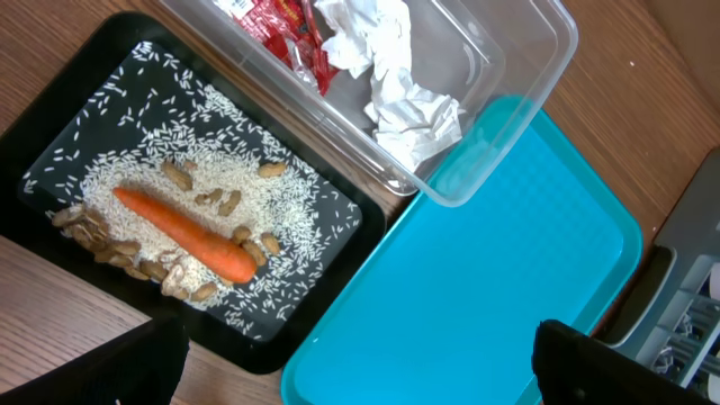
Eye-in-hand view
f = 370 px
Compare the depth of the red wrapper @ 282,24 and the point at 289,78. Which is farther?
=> red wrapper @ 282,24
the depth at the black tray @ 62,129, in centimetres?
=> 28.5
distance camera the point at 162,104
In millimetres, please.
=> 304
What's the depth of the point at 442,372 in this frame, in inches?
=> 16.6
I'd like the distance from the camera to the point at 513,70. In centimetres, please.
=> 37.0
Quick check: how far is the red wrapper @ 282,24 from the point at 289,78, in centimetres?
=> 8.8
